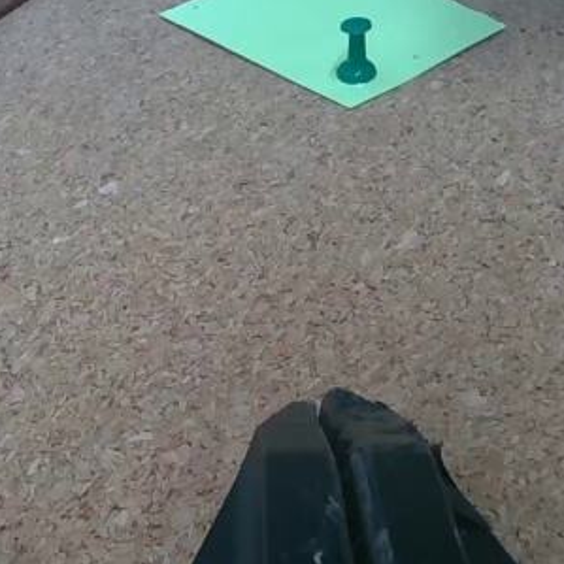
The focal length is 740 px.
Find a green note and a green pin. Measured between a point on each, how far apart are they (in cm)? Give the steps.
Green note: pixel (282, 16), depth ≈ 18.9 cm
Green pin: pixel (357, 72), depth ≈ 16.5 cm
Difference in the image plane ≈ 2.9 cm
Depth difference = 18.9 - 16.5 = 2.4 cm
Total distance = √(difference in the image plane² + depth difference²) = √(2.9² + 2.4²) = 3.8 cm
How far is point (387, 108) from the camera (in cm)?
15.8
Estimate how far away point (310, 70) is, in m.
0.170
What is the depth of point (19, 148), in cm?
16.2
